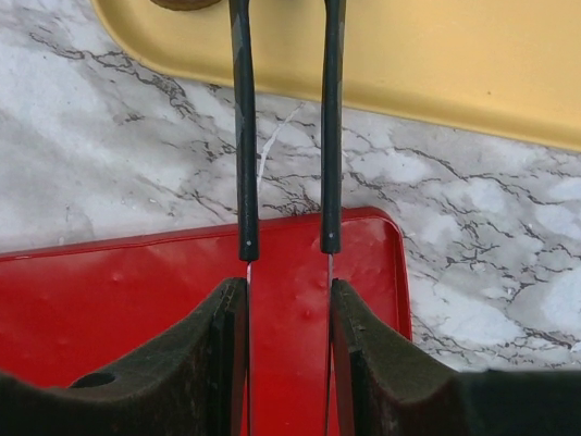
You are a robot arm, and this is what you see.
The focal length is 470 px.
Q: If something struck the red tray at pixel (39, 314) on its right as seen in the photo, would the red tray at pixel (39, 314) move toward the edge or the middle of the frame?
a. the edge
b. the middle
A: a
Q: Scanning sideways across the image, starting from which edge, right or left, would the red tray at pixel (39, 314) turn up sooner?
a. right
b. left
A: b
